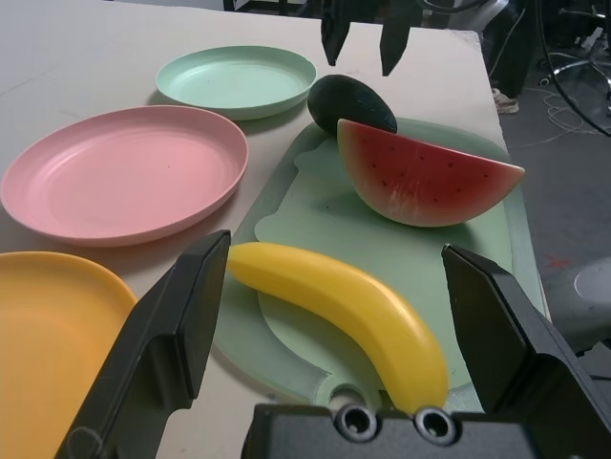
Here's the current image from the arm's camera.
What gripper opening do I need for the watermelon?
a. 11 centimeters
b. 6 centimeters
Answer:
b. 6 centimeters
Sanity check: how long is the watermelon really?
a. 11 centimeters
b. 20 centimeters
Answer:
a. 11 centimeters
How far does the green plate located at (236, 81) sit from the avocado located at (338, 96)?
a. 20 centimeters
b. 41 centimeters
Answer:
a. 20 centimeters
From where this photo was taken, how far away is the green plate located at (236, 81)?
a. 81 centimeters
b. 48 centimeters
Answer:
b. 48 centimeters
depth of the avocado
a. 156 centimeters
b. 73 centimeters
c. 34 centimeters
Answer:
c. 34 centimeters
